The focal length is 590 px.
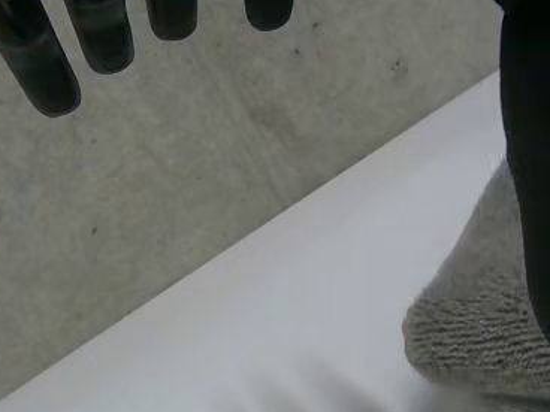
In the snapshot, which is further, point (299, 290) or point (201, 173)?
point (201, 173)

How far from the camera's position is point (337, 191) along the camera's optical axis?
678 mm

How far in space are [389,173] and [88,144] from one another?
0.33 meters

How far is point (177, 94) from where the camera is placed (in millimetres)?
670

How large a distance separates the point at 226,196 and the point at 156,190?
0.268 ft

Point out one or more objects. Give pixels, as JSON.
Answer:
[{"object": "towel", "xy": [453, 330]}]

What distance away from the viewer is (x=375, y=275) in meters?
0.45

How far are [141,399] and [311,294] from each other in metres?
0.16

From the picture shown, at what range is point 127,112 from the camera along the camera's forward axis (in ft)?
2.15

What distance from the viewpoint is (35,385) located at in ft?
2.01

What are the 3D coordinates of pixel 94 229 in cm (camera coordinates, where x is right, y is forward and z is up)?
(-19.8, 65.0, -2.6)

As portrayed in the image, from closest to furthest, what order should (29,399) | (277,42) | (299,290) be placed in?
1. (299,290)
2. (29,399)
3. (277,42)

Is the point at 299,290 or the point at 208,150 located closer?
the point at 299,290

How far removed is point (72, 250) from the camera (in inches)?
25.36

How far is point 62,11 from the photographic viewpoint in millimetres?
622

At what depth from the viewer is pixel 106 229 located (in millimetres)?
654

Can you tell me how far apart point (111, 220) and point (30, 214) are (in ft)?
0.27

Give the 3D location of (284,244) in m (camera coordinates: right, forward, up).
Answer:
(0.010, 0.608, -0.040)
